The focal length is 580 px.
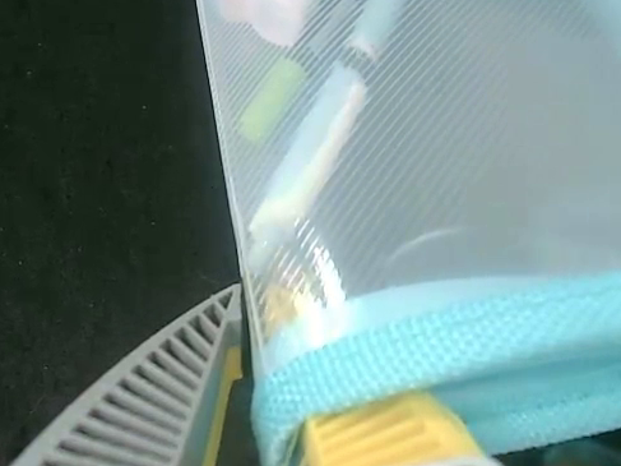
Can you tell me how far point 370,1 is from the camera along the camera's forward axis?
7.72 inches

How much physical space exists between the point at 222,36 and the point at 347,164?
7.5cm

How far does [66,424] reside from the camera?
0.087m

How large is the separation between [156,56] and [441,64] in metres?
0.119

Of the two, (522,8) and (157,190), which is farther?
(157,190)

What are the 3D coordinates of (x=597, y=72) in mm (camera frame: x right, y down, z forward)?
(87, -49, 175)

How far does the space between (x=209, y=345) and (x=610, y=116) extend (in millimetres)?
134

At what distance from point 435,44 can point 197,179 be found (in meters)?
0.110

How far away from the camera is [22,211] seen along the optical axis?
24.3cm

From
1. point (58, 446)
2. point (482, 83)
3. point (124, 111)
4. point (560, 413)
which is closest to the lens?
point (58, 446)

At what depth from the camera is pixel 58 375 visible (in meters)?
0.252

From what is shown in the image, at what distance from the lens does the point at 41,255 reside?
0.805ft

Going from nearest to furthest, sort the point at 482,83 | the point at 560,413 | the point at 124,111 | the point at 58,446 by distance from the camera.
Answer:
the point at 58,446
the point at 560,413
the point at 482,83
the point at 124,111

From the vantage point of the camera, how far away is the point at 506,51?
0.593 ft

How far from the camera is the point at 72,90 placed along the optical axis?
0.776 feet

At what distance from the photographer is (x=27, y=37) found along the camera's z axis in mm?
235

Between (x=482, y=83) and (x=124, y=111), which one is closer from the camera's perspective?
(x=482, y=83)

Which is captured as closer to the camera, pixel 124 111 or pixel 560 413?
pixel 560 413

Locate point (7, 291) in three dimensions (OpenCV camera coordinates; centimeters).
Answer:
(-12.9, 2.5, 24.8)

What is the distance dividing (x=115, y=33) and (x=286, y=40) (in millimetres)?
81

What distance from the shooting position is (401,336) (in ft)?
0.292

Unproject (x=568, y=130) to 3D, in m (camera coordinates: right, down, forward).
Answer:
(0.075, -0.030, 0.168)

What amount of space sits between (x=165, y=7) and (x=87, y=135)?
0.201ft
